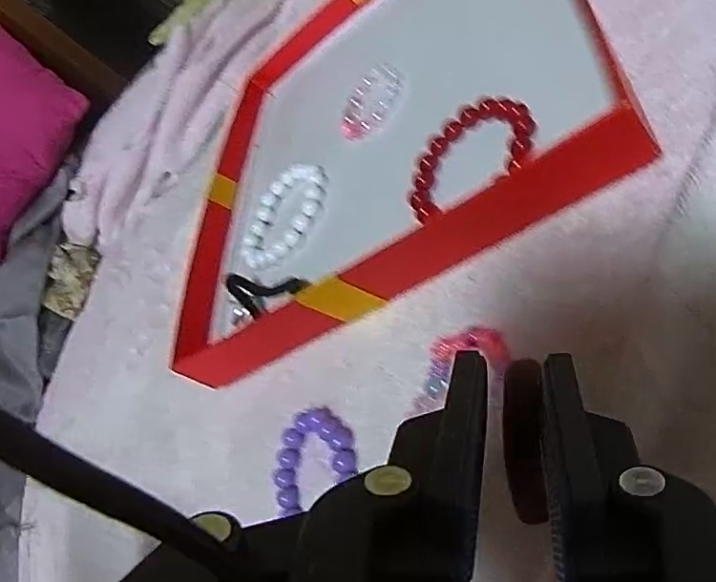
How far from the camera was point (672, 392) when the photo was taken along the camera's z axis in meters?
0.14

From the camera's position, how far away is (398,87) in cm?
30.7

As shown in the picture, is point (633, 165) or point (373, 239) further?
point (373, 239)

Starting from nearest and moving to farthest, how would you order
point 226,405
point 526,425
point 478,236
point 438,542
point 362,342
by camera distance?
point 438,542
point 526,425
point 478,236
point 362,342
point 226,405

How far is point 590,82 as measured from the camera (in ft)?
0.67

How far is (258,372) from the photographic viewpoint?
303mm

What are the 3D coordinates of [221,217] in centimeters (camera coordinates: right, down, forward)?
(-9.3, -4.6, 38.3)

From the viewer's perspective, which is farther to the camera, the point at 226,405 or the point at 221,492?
the point at 226,405

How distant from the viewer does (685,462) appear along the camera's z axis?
0.13 meters

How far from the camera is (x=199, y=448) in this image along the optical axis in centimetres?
32.9

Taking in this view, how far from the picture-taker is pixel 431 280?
9.01 inches

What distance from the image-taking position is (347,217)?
0.29 meters

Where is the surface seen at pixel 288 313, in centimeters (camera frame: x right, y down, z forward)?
(-3.0, 1.0, 25.2)

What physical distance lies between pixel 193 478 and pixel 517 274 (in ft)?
0.75

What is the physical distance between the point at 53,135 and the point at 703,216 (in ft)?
3.15

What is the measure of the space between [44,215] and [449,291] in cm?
86.5

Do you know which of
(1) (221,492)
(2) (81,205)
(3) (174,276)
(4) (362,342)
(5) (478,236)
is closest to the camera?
(5) (478,236)

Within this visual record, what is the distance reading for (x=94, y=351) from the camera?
0.59 m

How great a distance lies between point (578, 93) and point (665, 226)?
0.07 meters

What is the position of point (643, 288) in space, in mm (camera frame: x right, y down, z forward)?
(84, 1, 159)

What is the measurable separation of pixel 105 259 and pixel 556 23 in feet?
2.29

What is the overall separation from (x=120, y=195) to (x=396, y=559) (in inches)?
29.60

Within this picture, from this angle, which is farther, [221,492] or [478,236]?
[221,492]
